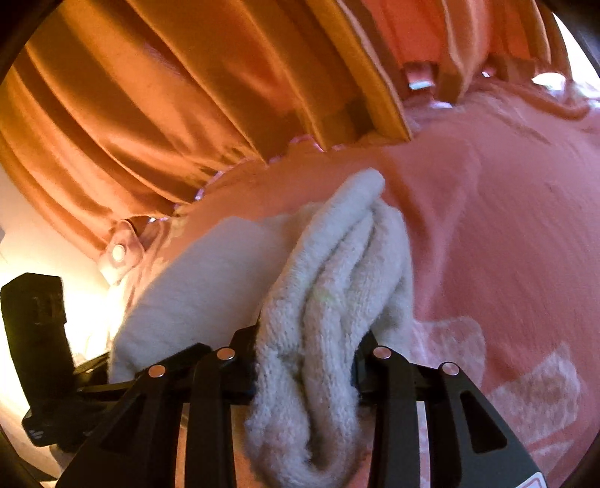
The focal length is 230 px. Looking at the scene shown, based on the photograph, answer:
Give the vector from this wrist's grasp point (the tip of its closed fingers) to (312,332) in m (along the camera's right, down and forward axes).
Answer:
(0.004, -0.006, -0.046)

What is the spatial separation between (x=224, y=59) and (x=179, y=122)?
0.17 metres

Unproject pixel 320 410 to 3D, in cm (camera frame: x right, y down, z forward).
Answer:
(0.7, 5.6, 6.7)

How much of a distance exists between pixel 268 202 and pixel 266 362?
351 mm

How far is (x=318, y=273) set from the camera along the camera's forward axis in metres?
0.10

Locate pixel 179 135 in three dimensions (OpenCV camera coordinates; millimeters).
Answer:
(-260, -252, 411)

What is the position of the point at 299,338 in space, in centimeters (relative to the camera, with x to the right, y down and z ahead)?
(0.0, 3.3, 8.4)

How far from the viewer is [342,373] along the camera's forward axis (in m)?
0.07

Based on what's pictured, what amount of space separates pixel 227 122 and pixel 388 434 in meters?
0.52

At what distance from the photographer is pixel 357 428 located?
63 mm

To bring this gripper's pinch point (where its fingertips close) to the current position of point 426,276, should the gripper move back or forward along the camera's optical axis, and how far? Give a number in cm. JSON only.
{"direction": "forward", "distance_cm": 5.9}

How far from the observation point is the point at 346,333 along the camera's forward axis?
84 mm

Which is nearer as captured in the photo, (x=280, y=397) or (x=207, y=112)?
(x=280, y=397)

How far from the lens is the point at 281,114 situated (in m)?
0.42

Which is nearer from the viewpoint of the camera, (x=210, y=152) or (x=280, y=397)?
(x=280, y=397)

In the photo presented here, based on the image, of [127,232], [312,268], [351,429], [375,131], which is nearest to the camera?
[351,429]

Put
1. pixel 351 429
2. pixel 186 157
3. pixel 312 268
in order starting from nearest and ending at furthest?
pixel 351 429, pixel 312 268, pixel 186 157

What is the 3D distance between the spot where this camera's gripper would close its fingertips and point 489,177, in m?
0.28

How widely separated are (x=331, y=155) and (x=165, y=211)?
1.643ft

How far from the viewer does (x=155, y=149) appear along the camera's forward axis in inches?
16.33

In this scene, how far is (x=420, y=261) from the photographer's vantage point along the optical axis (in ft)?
0.65

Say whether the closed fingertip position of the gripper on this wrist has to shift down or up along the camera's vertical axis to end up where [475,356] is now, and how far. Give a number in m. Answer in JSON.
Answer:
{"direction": "down", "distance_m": 0.045}

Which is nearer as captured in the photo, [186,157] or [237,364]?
[237,364]

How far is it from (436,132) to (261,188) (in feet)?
1.12

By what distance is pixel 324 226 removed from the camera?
0.349ft

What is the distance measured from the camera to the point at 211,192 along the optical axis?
55.9cm

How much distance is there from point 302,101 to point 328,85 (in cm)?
5.6
